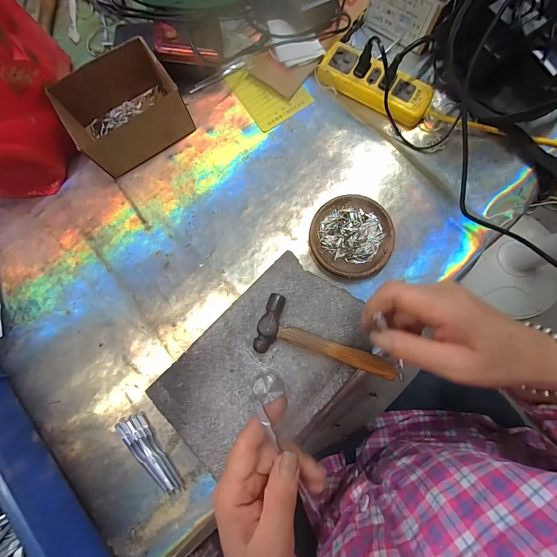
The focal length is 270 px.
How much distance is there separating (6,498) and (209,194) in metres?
0.409

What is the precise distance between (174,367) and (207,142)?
0.332m

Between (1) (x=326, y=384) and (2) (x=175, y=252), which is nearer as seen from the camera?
(1) (x=326, y=384)

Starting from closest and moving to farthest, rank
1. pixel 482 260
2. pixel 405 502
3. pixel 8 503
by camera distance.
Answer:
pixel 405 502, pixel 8 503, pixel 482 260

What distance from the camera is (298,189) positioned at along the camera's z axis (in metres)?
0.395

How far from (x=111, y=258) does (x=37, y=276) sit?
0.110 metres

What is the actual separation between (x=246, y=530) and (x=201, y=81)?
0.555 metres

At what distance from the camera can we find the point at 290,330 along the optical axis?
11.51 inches

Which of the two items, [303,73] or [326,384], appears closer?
[326,384]

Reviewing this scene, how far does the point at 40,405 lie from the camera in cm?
35.4

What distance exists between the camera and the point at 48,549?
0.877 feet

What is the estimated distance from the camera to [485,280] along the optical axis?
85.9 cm

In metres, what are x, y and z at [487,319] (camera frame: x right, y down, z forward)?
(0.139, 0.027, 0.176)

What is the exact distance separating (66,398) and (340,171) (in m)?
0.493

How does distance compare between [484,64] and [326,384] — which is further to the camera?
[484,64]

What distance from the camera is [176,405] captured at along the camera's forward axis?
11.59 inches

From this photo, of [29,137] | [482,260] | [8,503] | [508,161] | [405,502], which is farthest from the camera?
[482,260]

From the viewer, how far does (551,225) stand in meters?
0.902

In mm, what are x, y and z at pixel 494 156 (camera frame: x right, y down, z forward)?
(329, -184, 404)

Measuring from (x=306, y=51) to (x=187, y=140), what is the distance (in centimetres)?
23.2

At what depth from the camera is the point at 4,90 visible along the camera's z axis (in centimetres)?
31.5

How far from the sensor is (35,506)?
11.29 inches

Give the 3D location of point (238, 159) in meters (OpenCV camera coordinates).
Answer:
(-0.062, -0.181, 0.406)
